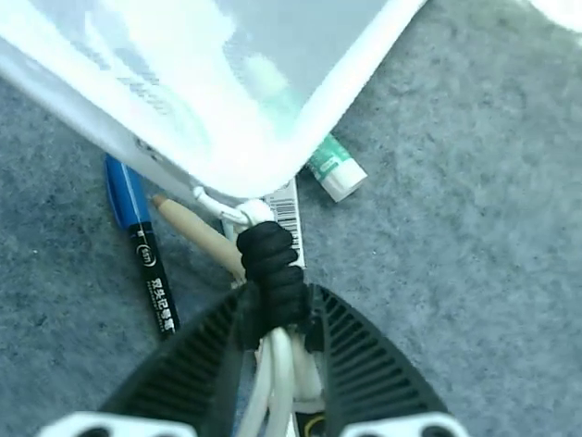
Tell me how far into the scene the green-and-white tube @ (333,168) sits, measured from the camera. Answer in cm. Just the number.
19.4
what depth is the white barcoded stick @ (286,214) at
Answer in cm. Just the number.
19.2
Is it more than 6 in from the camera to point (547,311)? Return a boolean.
True
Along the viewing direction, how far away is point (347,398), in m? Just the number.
0.083
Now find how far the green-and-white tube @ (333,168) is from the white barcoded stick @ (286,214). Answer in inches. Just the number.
1.2
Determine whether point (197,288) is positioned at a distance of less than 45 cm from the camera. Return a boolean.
True
